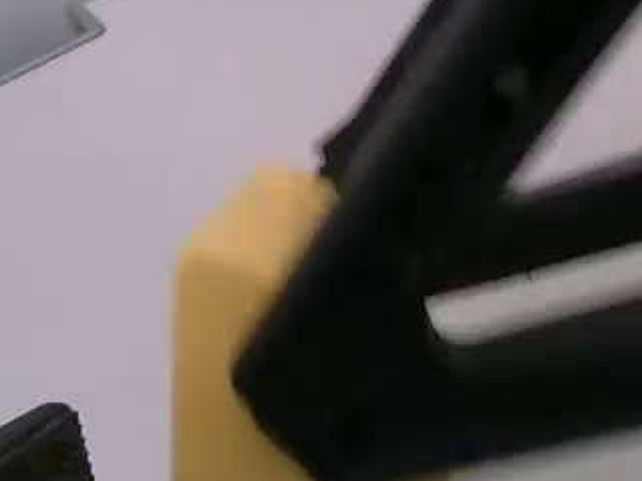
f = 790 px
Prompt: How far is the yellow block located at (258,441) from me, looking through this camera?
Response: 0.068 m

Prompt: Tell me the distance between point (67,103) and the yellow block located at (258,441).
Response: 0.335 m

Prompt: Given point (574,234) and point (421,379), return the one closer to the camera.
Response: point (421,379)

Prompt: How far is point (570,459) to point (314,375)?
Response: 0.196 m

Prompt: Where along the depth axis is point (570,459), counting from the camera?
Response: 0.234 m

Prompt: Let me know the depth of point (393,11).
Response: 0.379 m

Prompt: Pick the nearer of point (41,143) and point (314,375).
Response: point (314,375)

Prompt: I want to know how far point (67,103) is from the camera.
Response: 0.376 m

